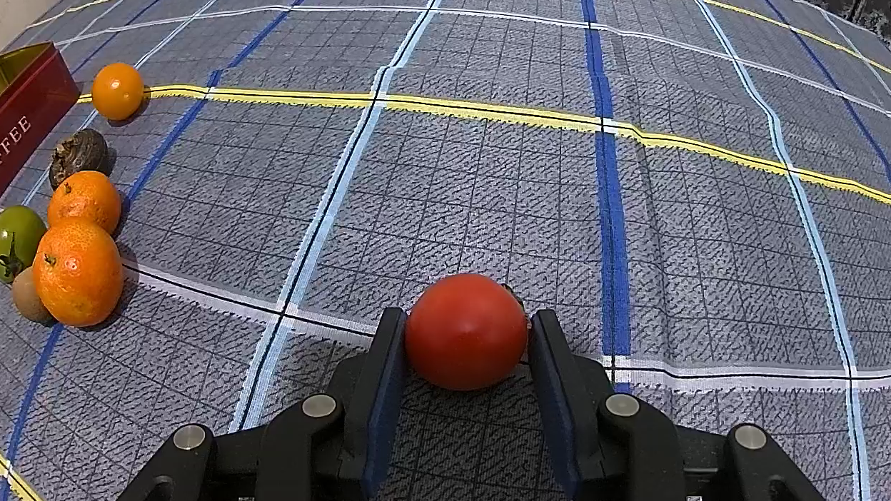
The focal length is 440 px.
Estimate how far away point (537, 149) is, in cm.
17.8
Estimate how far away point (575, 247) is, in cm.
14.7
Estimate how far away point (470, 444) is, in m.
0.106
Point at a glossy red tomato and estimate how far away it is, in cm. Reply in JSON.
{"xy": [468, 331], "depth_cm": 10.1}
